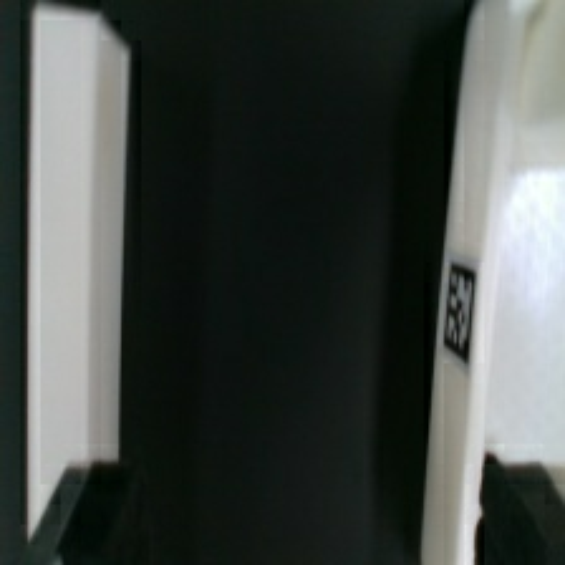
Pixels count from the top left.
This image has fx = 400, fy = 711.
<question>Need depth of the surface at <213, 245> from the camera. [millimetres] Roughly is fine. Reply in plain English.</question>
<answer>Around 165 millimeters.</answer>
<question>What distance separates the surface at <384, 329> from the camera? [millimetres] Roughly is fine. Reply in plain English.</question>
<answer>170 millimeters, roughly.</answer>
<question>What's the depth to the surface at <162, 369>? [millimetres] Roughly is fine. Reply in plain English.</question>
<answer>Close to 167 millimeters.</answer>
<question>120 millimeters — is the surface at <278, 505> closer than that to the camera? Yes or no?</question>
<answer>no</answer>
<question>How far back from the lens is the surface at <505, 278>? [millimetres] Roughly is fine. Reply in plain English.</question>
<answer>170 millimeters from the camera.</answer>
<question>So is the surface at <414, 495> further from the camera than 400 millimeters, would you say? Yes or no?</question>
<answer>no</answer>
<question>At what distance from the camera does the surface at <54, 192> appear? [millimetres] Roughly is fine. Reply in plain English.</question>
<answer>I'd say 133 millimeters.</answer>
